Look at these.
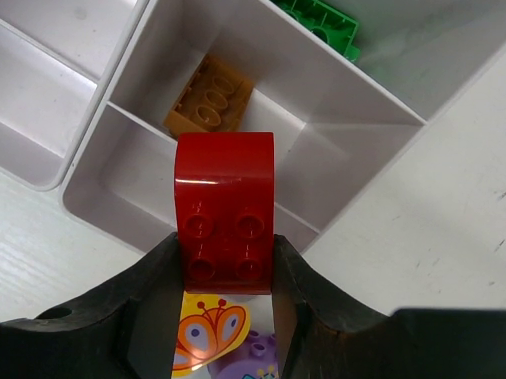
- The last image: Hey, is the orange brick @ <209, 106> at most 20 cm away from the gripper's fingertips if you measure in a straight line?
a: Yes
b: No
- a
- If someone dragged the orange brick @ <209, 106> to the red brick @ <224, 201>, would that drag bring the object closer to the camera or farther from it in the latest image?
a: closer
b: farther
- a
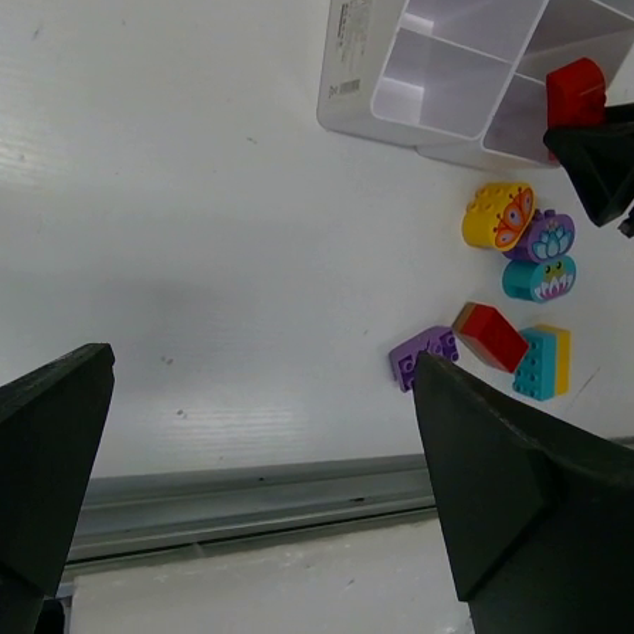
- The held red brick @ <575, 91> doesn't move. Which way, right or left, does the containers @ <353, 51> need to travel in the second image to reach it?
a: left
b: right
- b
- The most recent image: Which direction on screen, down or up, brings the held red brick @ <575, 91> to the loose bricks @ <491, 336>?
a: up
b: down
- b
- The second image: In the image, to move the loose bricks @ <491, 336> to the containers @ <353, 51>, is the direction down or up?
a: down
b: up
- b
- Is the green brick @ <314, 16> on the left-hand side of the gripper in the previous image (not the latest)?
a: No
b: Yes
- a
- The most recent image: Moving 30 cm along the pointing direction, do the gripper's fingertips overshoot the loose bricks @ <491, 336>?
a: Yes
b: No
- a
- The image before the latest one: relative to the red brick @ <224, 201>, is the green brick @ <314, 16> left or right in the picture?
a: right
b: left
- a
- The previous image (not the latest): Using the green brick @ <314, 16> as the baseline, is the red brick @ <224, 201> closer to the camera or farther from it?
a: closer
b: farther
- a
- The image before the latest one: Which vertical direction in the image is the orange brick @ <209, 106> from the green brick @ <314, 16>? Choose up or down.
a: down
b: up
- a
